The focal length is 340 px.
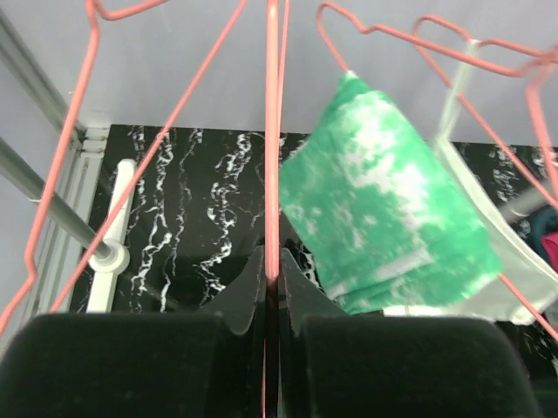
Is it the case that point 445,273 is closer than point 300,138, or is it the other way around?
point 445,273

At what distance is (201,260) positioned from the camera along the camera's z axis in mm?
594

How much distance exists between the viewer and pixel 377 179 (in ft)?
1.05

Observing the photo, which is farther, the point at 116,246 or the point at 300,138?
the point at 300,138

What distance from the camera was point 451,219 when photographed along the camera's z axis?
0.29 metres

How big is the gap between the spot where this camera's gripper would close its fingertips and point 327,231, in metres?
0.30

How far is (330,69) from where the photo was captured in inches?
22.39

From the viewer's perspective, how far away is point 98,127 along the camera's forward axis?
692mm

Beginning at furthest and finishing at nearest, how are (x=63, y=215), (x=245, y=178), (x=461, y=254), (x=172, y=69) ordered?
(x=245, y=178) → (x=172, y=69) → (x=63, y=215) → (x=461, y=254)

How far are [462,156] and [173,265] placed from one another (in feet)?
2.14

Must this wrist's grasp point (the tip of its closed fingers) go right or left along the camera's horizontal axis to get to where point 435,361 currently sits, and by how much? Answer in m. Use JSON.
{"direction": "right", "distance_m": 0.016}

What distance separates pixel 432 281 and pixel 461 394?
31.7 cm

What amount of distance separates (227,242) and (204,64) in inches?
11.81

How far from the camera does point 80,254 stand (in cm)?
58.7

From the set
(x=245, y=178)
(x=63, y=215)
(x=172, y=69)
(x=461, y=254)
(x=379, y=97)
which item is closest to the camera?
(x=461, y=254)

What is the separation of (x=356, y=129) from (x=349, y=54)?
279 mm

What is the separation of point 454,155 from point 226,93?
0.41m

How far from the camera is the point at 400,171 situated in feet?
1.00

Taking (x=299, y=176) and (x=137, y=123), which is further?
(x=137, y=123)

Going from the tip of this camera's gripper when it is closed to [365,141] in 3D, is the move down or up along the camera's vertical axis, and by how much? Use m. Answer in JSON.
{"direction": "up", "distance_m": 0.086}

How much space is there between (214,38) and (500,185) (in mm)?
651

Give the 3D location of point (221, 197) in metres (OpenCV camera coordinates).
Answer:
(-0.113, -0.029, 0.648)

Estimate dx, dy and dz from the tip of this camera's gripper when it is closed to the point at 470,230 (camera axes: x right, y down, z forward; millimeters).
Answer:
(163, -4, 138)

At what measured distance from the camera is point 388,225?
12.88 inches

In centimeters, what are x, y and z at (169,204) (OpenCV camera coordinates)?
(-20.6, -1.5, 63.1)

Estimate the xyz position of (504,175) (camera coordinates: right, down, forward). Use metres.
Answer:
(0.495, -0.081, 0.743)

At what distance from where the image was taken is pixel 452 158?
38.9 centimetres
